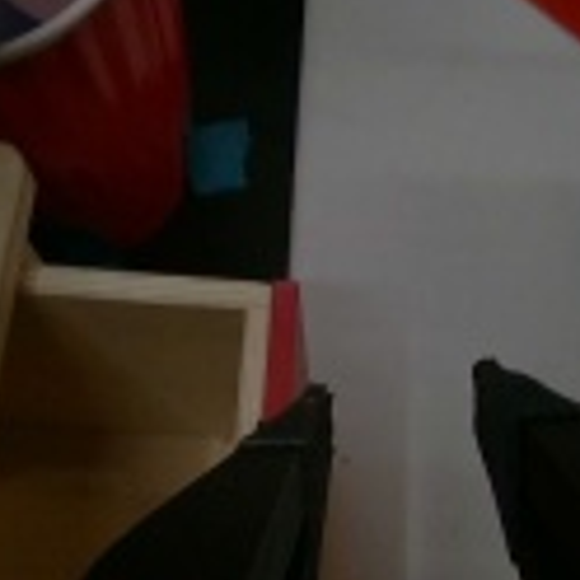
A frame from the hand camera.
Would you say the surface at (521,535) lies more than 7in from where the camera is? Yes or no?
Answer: no
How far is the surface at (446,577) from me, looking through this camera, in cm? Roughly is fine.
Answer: approximately 21cm
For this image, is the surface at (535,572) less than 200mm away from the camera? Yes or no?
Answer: yes
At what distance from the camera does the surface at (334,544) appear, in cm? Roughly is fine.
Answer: approximately 21cm
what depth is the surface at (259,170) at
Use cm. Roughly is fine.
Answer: approximately 26cm
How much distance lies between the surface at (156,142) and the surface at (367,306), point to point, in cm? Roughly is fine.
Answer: approximately 8cm
